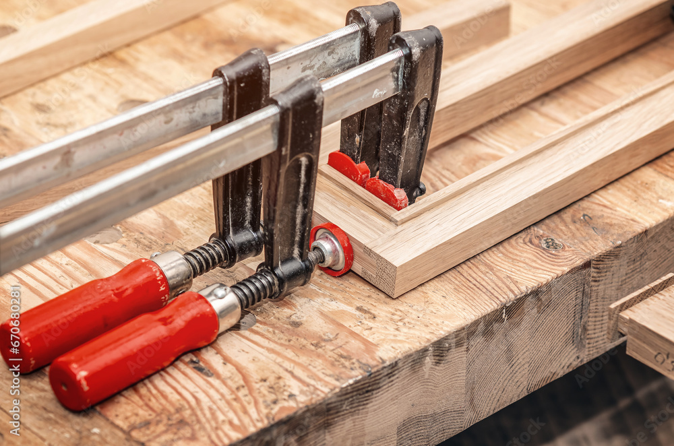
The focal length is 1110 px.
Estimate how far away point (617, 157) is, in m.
0.666
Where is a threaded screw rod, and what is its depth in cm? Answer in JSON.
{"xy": [266, 283], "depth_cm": 57.0}
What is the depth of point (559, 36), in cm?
76.5
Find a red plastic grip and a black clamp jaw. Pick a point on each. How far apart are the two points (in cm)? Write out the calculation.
Red plastic grip: pixel (133, 351), depth: about 52.5 cm
Black clamp jaw: pixel (290, 197), depth: about 56.3 cm
Offset in the image plane: about 10.4 cm
Depth offset = 56.3 - 52.5 = 3.8 cm
Total distance = sqrt(offset in the image plane^2 + depth offset^2) = sqrt(10.4^2 + 3.8^2) = 11.1 cm
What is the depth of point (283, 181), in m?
0.553
